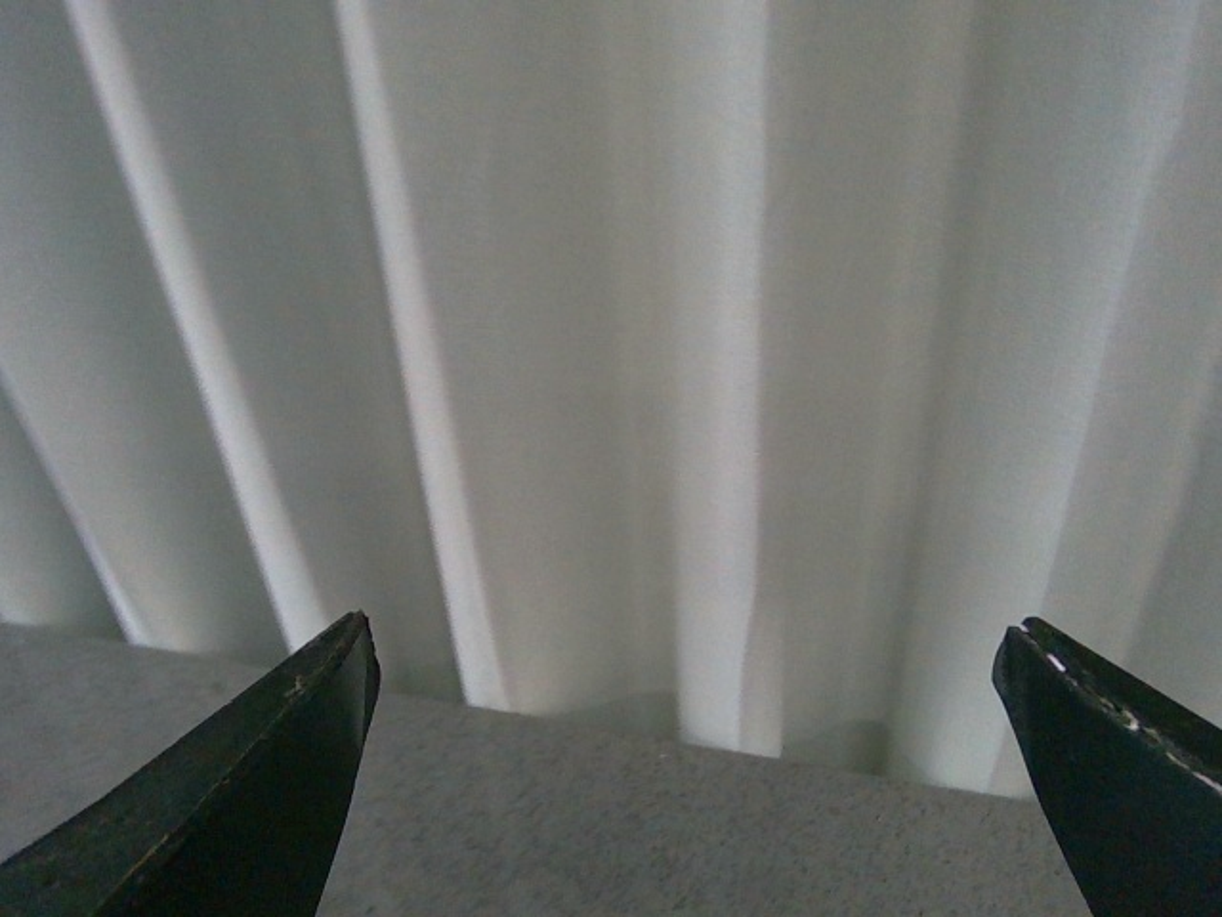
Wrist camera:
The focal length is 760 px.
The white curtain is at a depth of 38cm.
